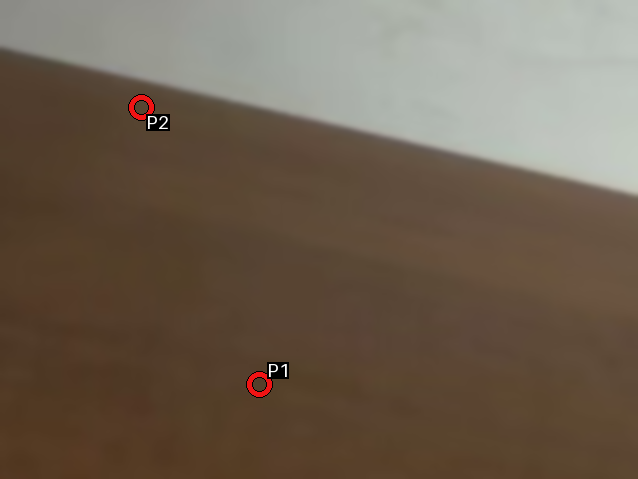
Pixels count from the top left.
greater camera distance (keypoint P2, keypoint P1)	keypoint P2
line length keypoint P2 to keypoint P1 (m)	0.26
